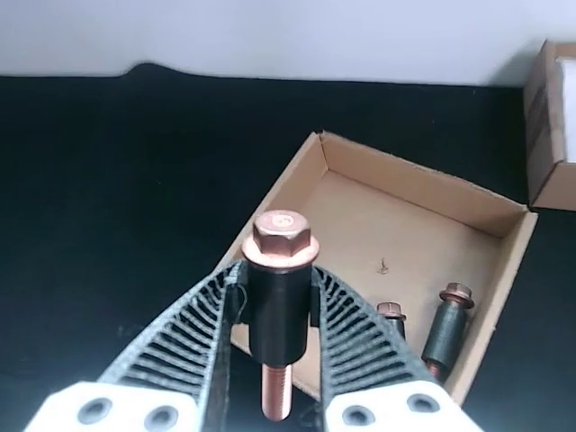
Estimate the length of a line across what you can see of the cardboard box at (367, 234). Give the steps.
Real size ≈ 15.8 cm
Endpoints: (276, 183), (500, 309)
Apparent size = √((500 − 276)² + (309 − 183)²) = 257 px
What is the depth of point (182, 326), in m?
0.098
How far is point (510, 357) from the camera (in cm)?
24.5
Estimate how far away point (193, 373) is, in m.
0.086
